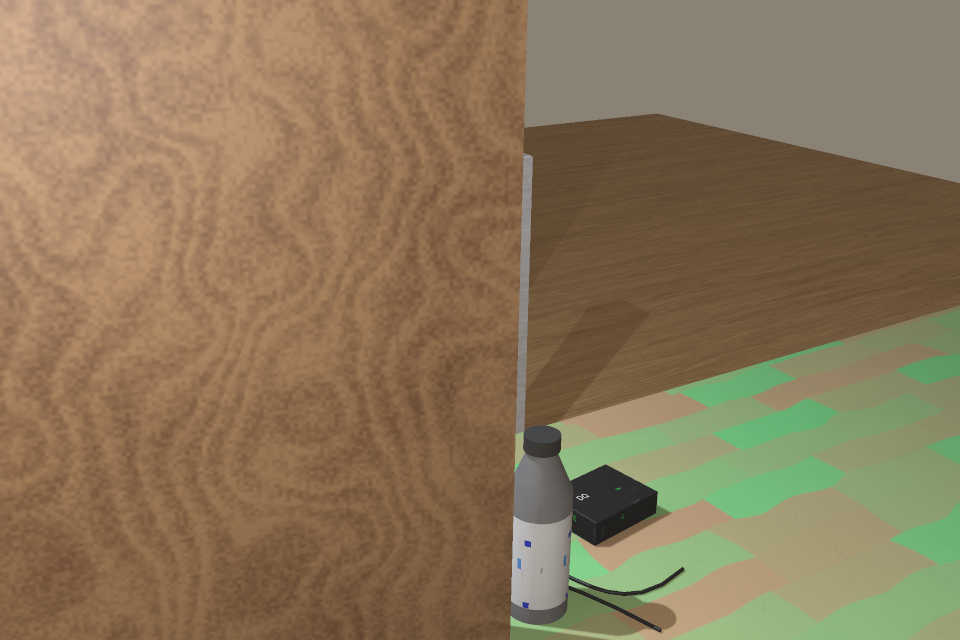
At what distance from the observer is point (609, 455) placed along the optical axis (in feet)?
3.549

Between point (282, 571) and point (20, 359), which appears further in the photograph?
point (282, 571)

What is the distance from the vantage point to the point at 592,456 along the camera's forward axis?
107.9cm

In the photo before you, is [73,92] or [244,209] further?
[244,209]

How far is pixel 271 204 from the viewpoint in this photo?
375mm

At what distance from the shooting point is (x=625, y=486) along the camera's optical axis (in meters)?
0.972

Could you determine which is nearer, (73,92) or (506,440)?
(73,92)

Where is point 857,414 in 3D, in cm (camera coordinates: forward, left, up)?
(118.1, -45.2, -11.3)

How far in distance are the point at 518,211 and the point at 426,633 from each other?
210 millimetres

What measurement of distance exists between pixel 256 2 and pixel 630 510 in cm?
70.0

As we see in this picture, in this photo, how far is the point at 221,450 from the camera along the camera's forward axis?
1.325 ft

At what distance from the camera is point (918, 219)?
168.12 inches

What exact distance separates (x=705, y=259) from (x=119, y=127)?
138.18 inches

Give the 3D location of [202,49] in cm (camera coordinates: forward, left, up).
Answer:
(34.7, 9.8, 9.5)

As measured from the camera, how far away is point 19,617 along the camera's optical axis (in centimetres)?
39.9

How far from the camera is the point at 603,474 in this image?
99.3 centimetres

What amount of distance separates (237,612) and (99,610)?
0.057 meters
